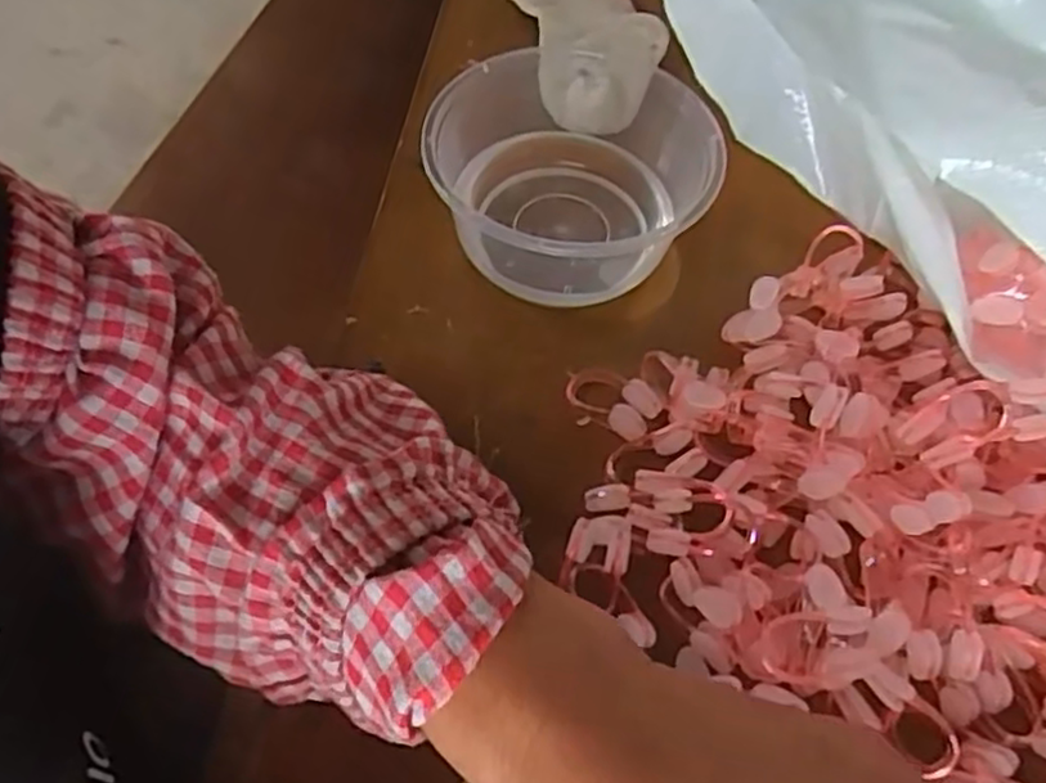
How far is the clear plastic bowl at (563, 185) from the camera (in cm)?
34.9
